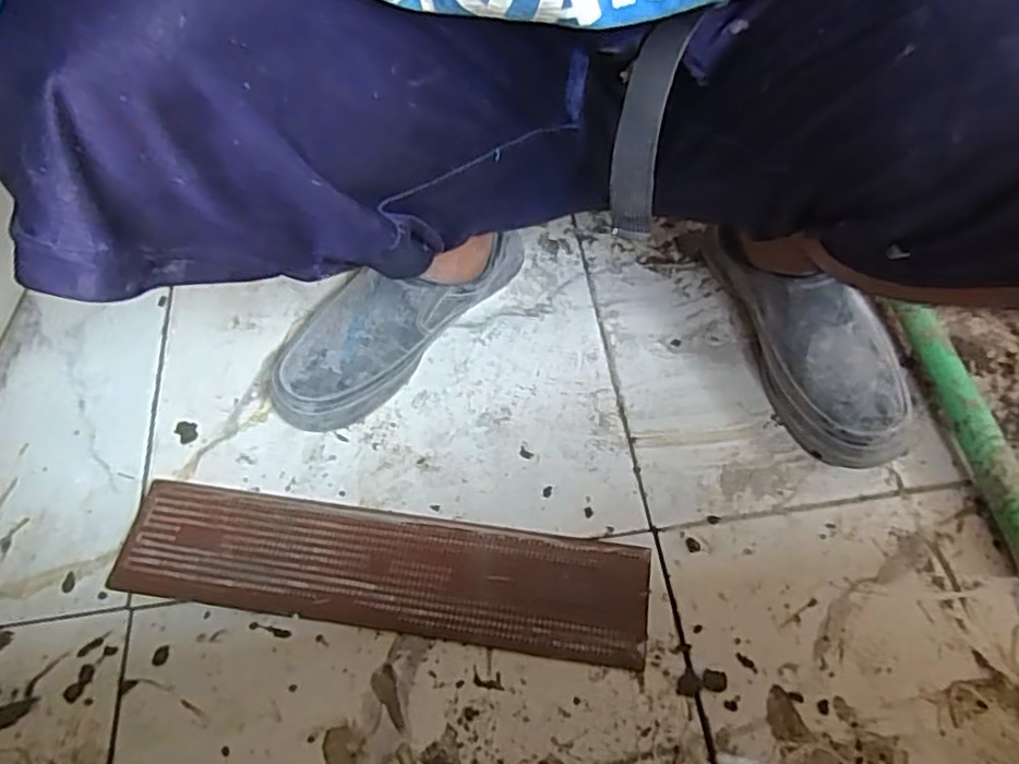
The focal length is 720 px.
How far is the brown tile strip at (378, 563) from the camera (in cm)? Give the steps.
Edges: (128, 532), (649, 611)
Real size ≈ 39.8 cm
Apparent size = sqrt((649 - 128)^2 + (611 - 532)^2) = 527 px
Distance from the camera = focal length * real size / apparent size = 720 * 39.8 / 527 = 54.4 cm
